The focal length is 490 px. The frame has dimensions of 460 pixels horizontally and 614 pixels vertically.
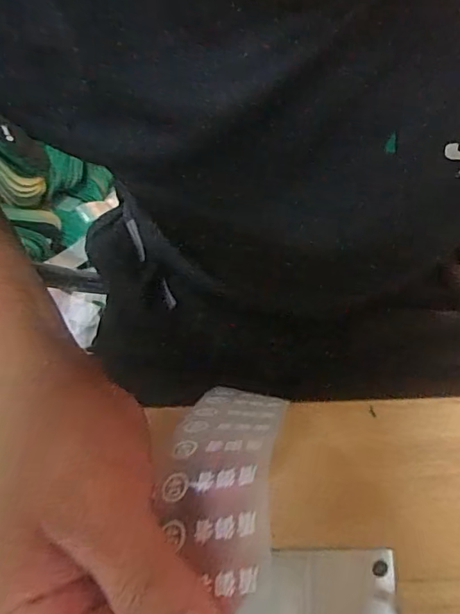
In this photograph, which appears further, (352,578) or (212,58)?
(212,58)

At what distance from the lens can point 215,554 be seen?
0.179m

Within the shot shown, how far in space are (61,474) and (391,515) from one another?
151mm

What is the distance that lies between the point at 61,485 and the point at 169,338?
0.281 m

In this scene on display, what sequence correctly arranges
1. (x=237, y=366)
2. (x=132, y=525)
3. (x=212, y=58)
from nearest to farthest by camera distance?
(x=132, y=525) → (x=212, y=58) → (x=237, y=366)

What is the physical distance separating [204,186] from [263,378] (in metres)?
0.163

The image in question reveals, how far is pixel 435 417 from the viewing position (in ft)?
0.786

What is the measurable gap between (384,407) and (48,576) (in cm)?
15.7

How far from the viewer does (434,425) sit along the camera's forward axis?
9.40 inches

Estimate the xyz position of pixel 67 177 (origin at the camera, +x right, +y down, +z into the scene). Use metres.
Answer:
(-0.318, -0.273, 1.067)

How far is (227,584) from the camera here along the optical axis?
6.79 inches

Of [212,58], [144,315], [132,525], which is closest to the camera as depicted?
[132,525]

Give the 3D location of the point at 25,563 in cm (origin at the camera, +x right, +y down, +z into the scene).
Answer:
(-5.8, 7.6, 17.1)

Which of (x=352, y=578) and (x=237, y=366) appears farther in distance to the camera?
(x=237, y=366)

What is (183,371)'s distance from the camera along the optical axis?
431 millimetres

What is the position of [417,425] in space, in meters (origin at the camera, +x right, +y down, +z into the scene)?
(0.097, 0.060, 0.241)

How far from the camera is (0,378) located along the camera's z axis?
213 millimetres

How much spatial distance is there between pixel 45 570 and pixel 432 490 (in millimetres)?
165

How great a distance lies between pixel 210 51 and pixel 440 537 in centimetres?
30.5

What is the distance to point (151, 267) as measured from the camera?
1.566 ft

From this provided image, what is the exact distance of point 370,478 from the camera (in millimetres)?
240

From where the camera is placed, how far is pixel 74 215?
1.083 m

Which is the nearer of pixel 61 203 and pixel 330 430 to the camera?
pixel 330 430
